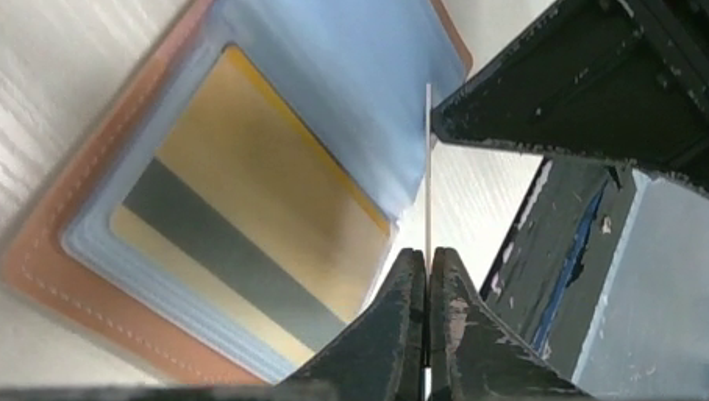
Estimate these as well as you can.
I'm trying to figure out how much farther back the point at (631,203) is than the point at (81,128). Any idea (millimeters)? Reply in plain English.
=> Taking the point at (81,128) as the reference, the point at (631,203) is farther away by 287 millimeters.
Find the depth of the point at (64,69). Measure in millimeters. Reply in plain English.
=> In camera coordinates, the point at (64,69) has a depth of 149 millimeters.
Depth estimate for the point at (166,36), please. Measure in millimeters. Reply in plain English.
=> Seen from the camera, the point at (166,36) lies at a depth of 166 millimeters.
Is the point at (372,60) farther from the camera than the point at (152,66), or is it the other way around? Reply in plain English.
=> Comparing the point at (372,60) with the point at (152,66), the object at greater depth is the point at (372,60).
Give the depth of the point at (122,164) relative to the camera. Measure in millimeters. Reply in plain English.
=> From the lens, the point at (122,164) is about 151 millimeters away.
